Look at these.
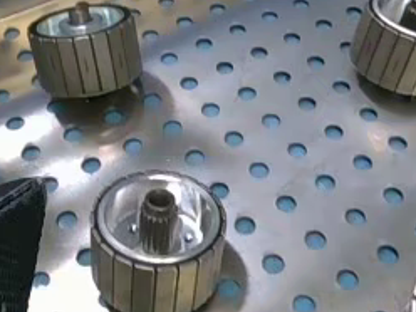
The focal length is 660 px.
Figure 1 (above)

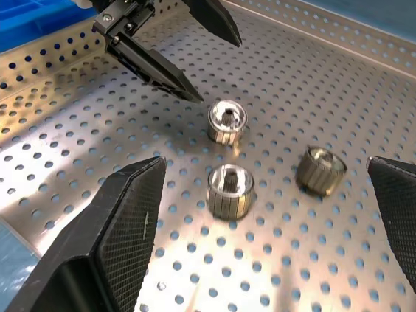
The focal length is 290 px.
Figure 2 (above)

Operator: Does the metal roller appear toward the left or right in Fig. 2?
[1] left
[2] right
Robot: 2
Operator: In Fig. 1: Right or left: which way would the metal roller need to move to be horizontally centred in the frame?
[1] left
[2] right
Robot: 2
